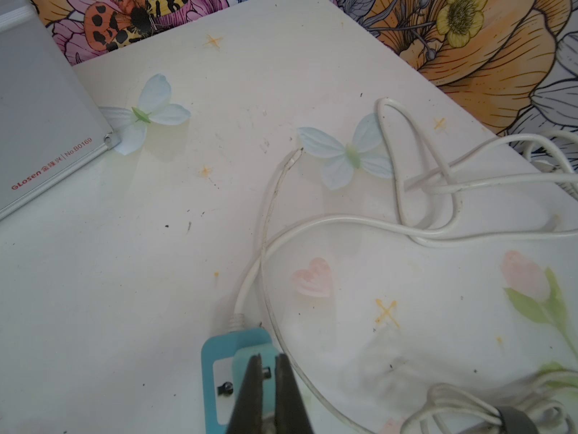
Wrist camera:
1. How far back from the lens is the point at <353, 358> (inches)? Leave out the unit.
7.7
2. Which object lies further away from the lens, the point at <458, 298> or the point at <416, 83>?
point at <416, 83>
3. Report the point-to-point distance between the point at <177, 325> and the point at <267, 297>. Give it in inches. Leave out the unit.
3.0
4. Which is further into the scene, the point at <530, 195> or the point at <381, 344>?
point at <530, 195>
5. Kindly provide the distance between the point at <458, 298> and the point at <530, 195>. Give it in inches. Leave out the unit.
6.0
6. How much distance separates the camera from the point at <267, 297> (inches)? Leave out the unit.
7.9
